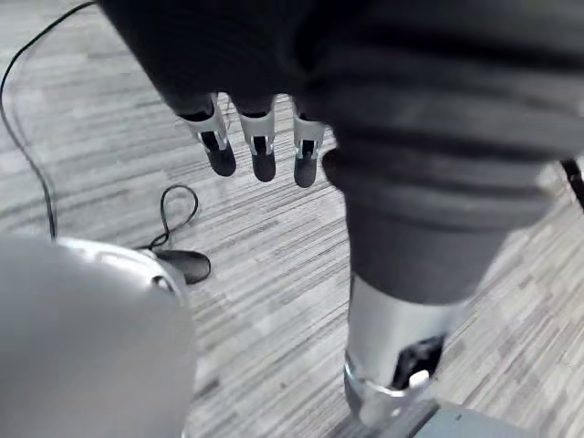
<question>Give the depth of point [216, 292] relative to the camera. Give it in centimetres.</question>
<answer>55.9</answer>
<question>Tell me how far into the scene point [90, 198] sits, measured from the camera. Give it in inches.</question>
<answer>20.2</answer>
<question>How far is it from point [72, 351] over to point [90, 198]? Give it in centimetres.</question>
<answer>45.9</answer>
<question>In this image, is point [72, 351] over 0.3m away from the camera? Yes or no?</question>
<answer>No.</answer>
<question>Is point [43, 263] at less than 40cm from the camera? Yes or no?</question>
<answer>Yes.</answer>
